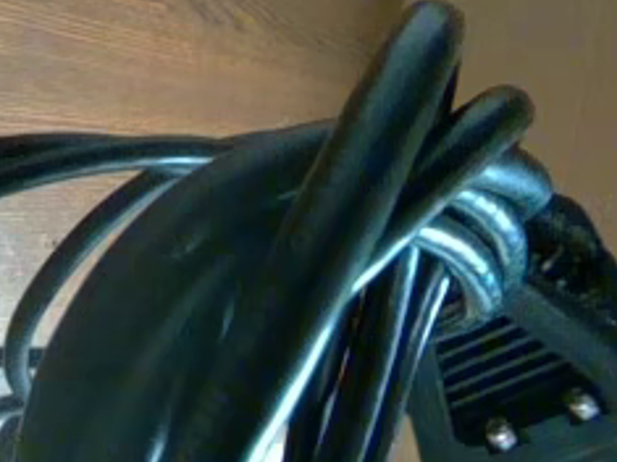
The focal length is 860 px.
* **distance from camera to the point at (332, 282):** 7.8 cm
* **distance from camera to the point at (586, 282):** 26.0 cm
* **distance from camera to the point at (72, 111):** 42.4 cm
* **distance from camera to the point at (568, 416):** 23.4 cm
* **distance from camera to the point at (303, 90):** 70.9 cm
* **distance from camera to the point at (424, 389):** 24.1 cm
